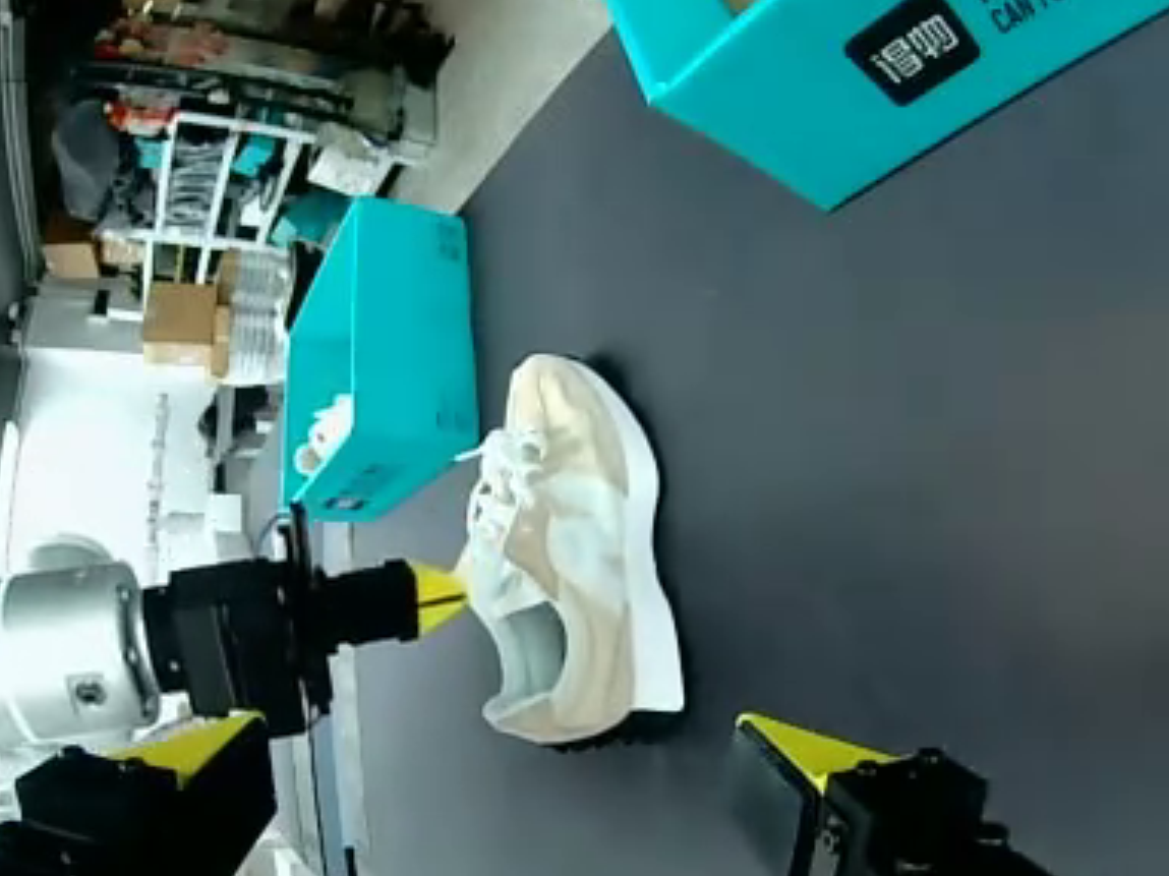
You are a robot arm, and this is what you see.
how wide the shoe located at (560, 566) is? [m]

~0.124 meters

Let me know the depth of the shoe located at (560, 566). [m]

~0.386 meters

